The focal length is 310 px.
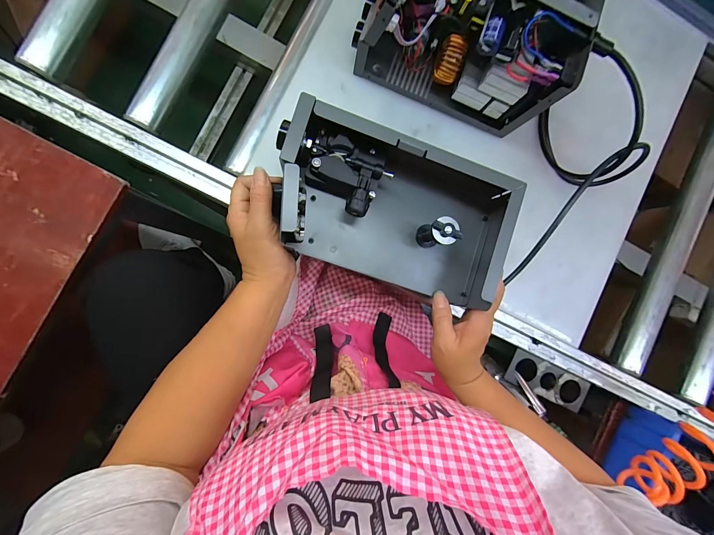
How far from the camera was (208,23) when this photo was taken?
450mm

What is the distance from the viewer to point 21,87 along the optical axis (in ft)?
1.343

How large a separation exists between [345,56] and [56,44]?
399mm

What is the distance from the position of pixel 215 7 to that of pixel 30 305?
0.463 meters

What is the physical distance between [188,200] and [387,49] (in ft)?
1.460

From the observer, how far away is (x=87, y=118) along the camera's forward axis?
1.383ft

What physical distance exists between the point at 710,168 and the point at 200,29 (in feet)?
2.911

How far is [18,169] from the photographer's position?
35.5cm

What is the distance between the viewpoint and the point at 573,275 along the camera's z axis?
0.508 metres

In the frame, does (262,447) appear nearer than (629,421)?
Yes

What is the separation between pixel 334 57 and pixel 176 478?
0.543 m

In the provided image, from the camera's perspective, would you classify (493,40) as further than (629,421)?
No

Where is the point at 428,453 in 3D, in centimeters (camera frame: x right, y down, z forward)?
(5.2, 13.5, 22.5)

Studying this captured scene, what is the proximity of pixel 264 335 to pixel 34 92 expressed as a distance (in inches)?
17.73

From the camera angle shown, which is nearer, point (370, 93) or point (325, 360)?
point (325, 360)

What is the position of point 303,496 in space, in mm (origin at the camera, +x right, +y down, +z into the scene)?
(-35, 151, 205)

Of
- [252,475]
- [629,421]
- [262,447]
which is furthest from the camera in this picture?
[629,421]

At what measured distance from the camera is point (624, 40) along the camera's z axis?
0.525 metres

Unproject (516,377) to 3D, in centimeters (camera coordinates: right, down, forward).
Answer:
(25.7, 17.8, 50.1)

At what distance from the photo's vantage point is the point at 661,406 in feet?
1.749

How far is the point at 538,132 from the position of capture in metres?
0.493

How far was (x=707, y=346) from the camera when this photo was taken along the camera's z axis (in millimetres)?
577

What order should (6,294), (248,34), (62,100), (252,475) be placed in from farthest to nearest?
(248,34) → (62,100) → (6,294) → (252,475)
